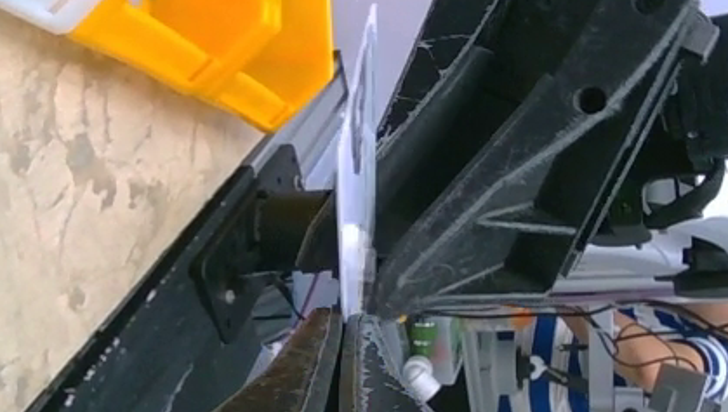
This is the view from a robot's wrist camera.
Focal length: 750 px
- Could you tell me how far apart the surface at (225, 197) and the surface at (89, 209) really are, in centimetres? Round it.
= 15
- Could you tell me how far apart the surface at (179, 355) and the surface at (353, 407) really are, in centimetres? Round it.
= 41
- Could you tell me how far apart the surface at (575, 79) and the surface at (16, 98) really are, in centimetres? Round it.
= 28
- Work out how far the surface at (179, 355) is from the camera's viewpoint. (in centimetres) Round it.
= 48
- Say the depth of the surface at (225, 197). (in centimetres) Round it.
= 56
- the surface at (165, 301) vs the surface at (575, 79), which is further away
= surface at (165, 301)
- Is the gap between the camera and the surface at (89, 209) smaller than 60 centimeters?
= Yep
